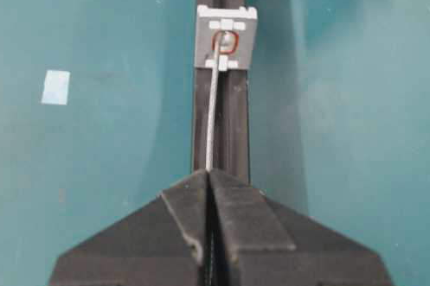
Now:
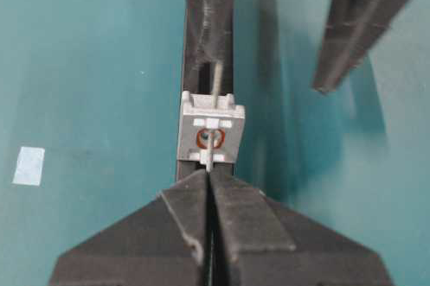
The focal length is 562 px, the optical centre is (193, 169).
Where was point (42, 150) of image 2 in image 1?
[68, 73]
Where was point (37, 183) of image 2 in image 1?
[64, 102]
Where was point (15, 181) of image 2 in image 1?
[43, 100]
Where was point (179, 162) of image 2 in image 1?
[196, 70]
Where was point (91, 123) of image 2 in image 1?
[112, 49]
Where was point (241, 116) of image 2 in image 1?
[254, 17]
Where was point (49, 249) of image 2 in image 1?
[77, 160]
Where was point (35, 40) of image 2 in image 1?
out of view
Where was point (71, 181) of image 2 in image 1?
[95, 100]
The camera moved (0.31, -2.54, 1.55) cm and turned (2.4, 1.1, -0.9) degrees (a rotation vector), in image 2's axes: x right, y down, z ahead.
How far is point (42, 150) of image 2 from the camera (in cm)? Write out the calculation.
Match in image 1: (68, 73)
Lens distortion: small
With the camera's turn undone = (68, 73) rotated by (-2.4, -1.1, 0.9) degrees = (59, 95)
Disparity in y = 95 - 150 = -55 px
Pixels from centre = 95 - 169 = -74 px
Depth = (focal length * move down - pixels from centre * move ahead) / disparity = (562 * (-2.54) - (-74) * 1.55) / (-55) = (-1427.48 - (-114.7)) / (-55) = -1312.78 / (-55) = 23.9 cm
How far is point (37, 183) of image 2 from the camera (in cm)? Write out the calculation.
Match in image 1: (64, 102)
Lens distortion: small
With the camera's turn undone = (64, 102) rotated by (-2.4, -1.1, 0.9) degrees = (54, 123)
Disparity in y = 123 - 183 = -60 px
Pixels from centre = 123 - 169 = -46 px
Depth = (focal length * move down - pixels from centre * move ahead) / disparity = (562 * (-2.54) - (-46) * 1.55) / (-60) = (-1427.48 - (-71.3)) / (-60) = -1356.18 / (-60) = 22.6 cm
